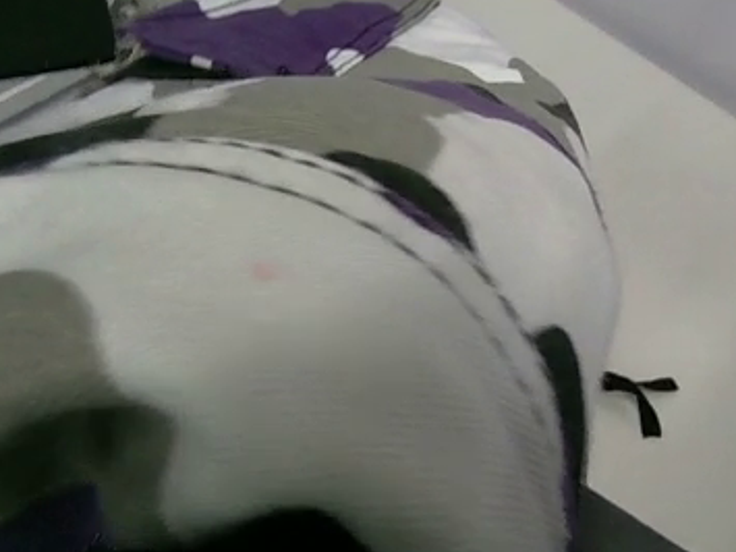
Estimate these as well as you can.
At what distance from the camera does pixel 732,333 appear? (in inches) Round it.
18 in
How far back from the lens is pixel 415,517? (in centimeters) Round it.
6 cm
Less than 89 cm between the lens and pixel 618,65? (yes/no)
yes
